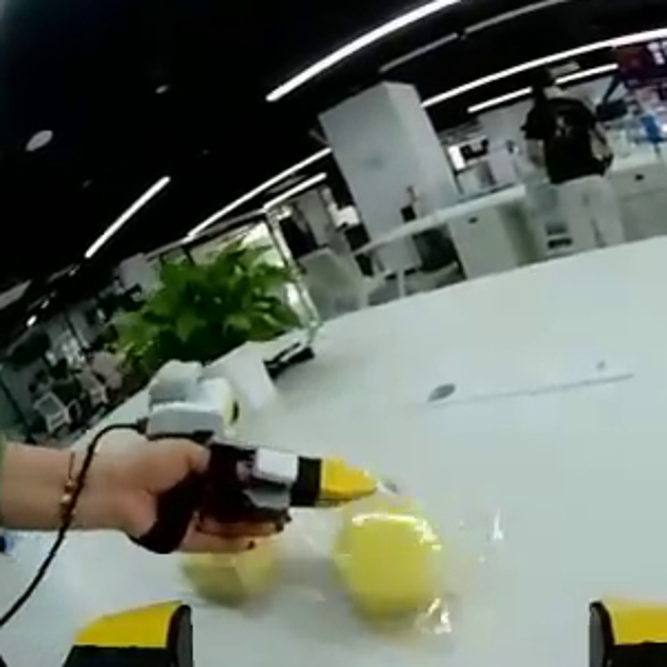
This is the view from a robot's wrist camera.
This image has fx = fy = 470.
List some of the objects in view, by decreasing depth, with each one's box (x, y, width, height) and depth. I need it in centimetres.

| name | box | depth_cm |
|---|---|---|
| white office chair | [33, 392, 38, 45] | 497.6 |
| white office chair | [299, 248, 87, 71] | 353.2 |
| green potted plant | [117, 246, 184, 126] | 78.0 |
| yellow round object | [182, 538, 97, 67] | 39.0 |
| yellow round object | [335, 499, 108, 121] | 31.7 |
| clear plastic bag | [184, 490, 317, 150] | 31.6 |

